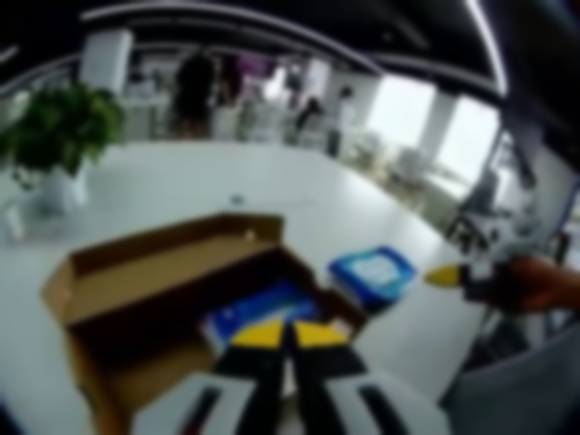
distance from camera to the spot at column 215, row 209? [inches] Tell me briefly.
19.0in from the camera.
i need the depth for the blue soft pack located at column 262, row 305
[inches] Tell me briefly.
Somewhere near 9.2in.
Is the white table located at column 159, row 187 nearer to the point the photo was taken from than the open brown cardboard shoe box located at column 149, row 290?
No.
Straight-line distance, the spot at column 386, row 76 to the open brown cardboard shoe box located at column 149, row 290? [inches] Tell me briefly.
253.7in
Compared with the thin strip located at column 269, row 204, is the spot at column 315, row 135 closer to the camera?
No.
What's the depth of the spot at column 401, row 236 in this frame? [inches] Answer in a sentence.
The spot at column 401, row 236 sits about 23.6in away.
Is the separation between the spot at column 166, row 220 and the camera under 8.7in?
No.
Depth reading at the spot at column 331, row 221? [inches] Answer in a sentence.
The camera is 22.3in from the spot at column 331, row 221.
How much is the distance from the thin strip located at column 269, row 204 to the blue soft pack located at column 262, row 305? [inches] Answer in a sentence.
That's roughly 14.1in.
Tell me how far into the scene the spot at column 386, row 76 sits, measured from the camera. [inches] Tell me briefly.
About 178.9in.
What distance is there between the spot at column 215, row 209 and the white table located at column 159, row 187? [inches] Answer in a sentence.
It's about 7.3in.
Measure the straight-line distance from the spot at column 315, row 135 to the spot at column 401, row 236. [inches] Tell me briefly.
107.9in or so.
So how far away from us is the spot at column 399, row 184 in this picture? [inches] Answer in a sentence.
The spot at column 399, row 184 sits about 151.1in away.
